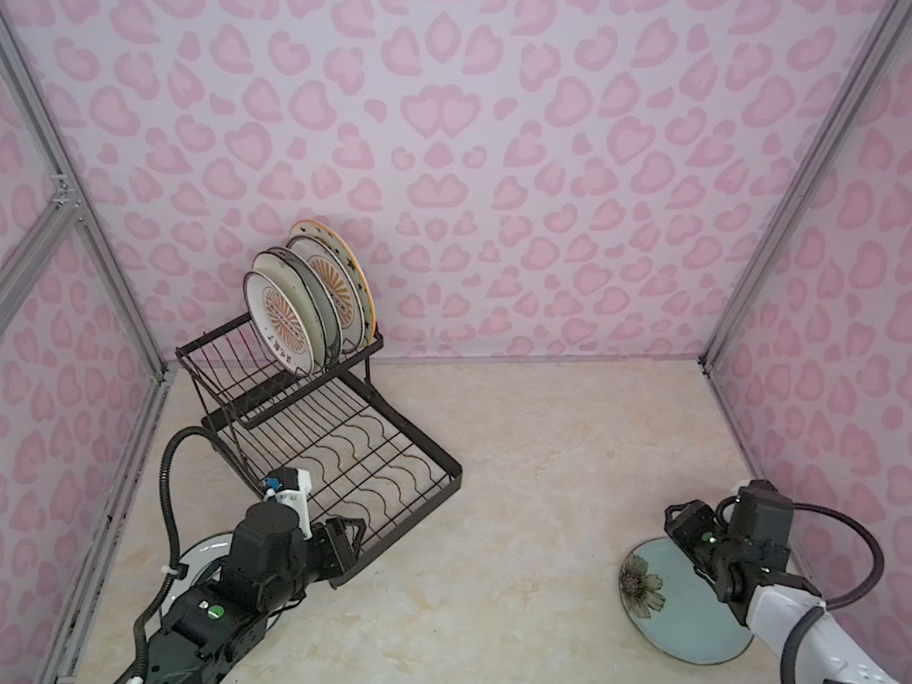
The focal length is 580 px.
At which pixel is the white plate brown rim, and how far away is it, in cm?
(271, 264), 83.5 cm
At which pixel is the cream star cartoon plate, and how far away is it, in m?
(299, 229), 0.901 m
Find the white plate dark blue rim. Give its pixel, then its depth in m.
(319, 289), 0.823 m
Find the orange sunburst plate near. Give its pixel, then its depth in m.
(275, 323), 0.959 m
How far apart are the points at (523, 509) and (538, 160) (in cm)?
58.2
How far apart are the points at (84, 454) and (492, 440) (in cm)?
73.4
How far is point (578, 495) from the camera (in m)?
1.028
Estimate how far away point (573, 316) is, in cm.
118.2
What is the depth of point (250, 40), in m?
0.817
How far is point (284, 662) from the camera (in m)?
0.847
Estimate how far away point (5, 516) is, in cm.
83.0
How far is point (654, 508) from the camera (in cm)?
100.9
